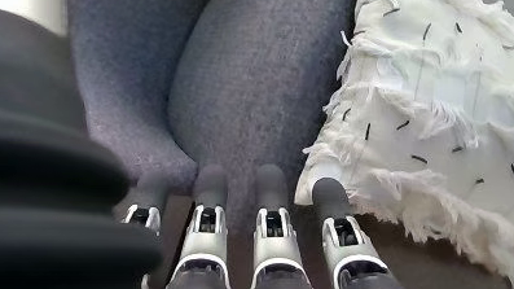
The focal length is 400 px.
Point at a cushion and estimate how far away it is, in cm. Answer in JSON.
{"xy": [451, 134], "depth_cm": 53.4}
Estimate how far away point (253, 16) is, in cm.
79.6
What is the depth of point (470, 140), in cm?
53.5
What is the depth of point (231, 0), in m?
0.95
